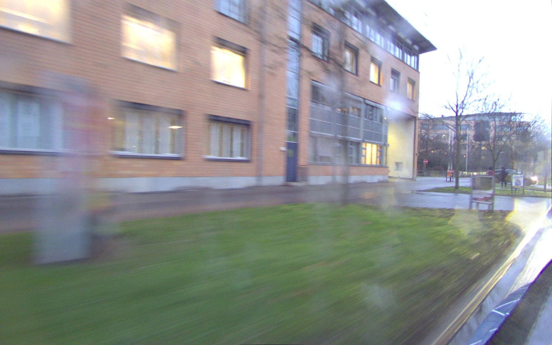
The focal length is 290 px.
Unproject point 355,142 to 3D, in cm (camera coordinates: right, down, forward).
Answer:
(654, -200, 2248)

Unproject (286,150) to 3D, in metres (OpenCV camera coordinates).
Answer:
(0.80, -1.06, 16.59)

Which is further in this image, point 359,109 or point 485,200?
point 359,109

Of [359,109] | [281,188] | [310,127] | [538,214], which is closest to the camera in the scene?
[538,214]

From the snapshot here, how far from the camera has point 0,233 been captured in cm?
473

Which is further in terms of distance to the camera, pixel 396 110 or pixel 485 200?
pixel 396 110

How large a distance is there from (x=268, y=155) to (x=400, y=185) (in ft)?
33.1

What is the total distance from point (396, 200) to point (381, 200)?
823 millimetres

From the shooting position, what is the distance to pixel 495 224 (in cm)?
720

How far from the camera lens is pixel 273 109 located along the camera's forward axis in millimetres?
15842

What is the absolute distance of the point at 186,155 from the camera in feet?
40.8

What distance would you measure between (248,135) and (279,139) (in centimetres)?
201

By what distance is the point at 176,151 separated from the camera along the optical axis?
12.8m

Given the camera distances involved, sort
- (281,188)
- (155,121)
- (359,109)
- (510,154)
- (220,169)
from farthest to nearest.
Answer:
(510,154) > (359,109) > (281,188) > (220,169) > (155,121)

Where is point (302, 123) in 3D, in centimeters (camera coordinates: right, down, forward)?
(186, -269, 1746)

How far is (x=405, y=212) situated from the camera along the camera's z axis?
8.69 metres

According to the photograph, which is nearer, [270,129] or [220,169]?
[220,169]

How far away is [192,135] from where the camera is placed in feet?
41.3

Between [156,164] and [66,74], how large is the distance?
27.0 ft

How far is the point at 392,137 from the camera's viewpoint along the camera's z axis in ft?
105

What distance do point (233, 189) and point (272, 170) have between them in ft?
11.7

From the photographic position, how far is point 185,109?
12286 mm

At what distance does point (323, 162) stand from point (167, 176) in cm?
1060
